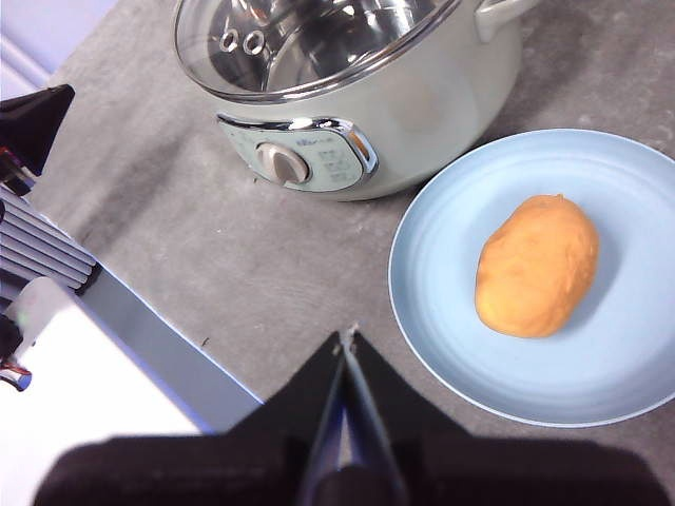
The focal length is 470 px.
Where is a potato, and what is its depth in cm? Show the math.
Position in the image: (537, 267)
Edge pixels: (493, 329), (578, 207)
Apparent size = √((578 - 493)² + (329 - 207)²) = 149 px
Actual size ≈ 8.7 cm
Distance from the camera = focal length × actual size / apparent size = 470 × 8.7 / 149 = 27.4 cm
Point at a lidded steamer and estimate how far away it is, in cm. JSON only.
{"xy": [421, 100], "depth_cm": 29.9}
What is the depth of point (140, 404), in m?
0.386
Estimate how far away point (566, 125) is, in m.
0.359
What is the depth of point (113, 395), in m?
0.400
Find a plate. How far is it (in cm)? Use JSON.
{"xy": [621, 358], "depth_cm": 27.5}
